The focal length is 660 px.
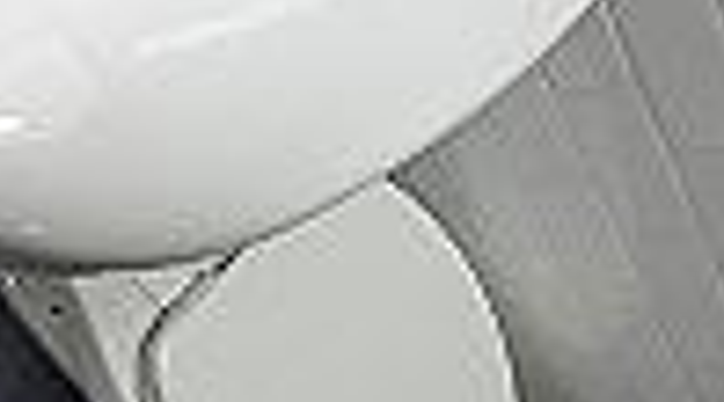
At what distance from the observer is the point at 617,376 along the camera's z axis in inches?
27.97

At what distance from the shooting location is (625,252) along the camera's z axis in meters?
0.609

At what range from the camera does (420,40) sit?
8.42 inches

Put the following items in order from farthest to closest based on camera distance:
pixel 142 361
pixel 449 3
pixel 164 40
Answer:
pixel 142 361
pixel 449 3
pixel 164 40

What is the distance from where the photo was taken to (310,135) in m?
0.191

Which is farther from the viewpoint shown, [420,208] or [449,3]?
[420,208]

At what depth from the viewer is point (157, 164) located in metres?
0.170

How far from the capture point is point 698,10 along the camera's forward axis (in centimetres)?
44.7

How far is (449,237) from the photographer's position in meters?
0.773

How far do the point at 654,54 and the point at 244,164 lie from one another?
0.411 metres

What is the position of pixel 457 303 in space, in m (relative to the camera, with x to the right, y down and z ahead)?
(0.107, 0.115, 0.724)

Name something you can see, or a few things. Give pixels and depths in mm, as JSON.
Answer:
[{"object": "lid", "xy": [347, 383], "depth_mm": 621}]

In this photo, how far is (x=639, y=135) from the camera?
531 millimetres

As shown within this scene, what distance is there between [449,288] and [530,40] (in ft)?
1.619

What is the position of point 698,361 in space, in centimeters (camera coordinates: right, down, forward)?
(33.4, 16.0, 61.8)

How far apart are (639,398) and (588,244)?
0.690 feet

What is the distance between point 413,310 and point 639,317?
0.232 m

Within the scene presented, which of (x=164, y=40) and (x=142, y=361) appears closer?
(x=164, y=40)
